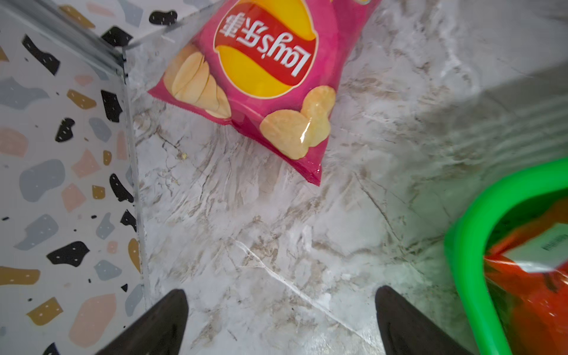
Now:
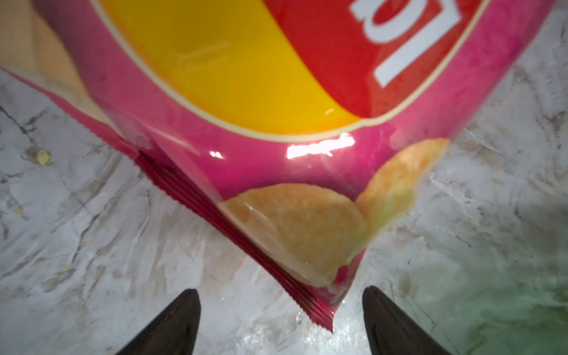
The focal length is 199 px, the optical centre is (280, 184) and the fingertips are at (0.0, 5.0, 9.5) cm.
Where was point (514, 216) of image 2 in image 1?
[415, 121]
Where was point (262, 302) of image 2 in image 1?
[290, 198]
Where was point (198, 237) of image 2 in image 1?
[254, 174]
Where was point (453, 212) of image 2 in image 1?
[380, 128]
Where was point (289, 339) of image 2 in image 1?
[307, 214]
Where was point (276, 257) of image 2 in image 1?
[279, 146]
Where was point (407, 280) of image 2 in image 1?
[363, 169]
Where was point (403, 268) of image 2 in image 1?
[360, 163]
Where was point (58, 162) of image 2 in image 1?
[190, 156]
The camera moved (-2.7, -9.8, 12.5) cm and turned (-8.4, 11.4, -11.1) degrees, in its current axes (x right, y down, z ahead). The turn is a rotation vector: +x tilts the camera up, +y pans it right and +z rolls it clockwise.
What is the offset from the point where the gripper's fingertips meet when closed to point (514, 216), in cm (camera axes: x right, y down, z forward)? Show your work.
In image 1: (415, 121)
Lens distortion: small
Without the rotation = (415, 121) rotated by (8.4, -11.4, 11.1) degrees = (379, 119)
Disparity in x = 379 − 514 = -135 px
Pixels from centre = 379 − 280 = 99 px
Depth = (focal length × move right − pixels from centre × move ahead) ÷ disparity = (199 × (-2.7) − 99 × 12.5) ÷ (-135) = (-537.3 − 1237.5) ÷ (-135) = -1774.8 ÷ (-135) = 13.1 cm
Right of the camera ≈ 15.4 cm
Down from the camera ≈ 1.9 cm
From the fingertips = (right, down, depth) − fingertips = (15.4, 1.9, 13.1) − (0.0, 5.0, 9.5) = (15.4, -3.1, 3.6) cm
Between the fingers? no
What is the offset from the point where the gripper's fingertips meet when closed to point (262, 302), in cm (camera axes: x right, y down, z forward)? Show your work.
In image 1: (290, 198)
Lens distortion: small
Without the rotation = (290, 198) rotated by (8.4, -11.4, 11.1) degrees = (250, 167)
Disparity in y = 167 − 302 = -135 px
Pixels from centre = 167 − 184 = -17 px
Depth = (focal length × move down − pixels from centre × move ahead) ÷ disparity = (199 × (-9.8) − (-17) × 12.5) ÷ (-135) = (-1950.2 − (-212.5)) ÷ (-135) = -1737.7 ÷ (-135) = 12.9 cm
Right of the camera ≈ -1.2 cm
Down from the camera ≈ 7.1 cm
From the fingertips = (right, down, depth) − fingertips = (-1.2, 7.1, 12.9) − (0.0, 5.0, 9.5) = (-1.2, 2.1, 3.4) cm
Between the fingers? no
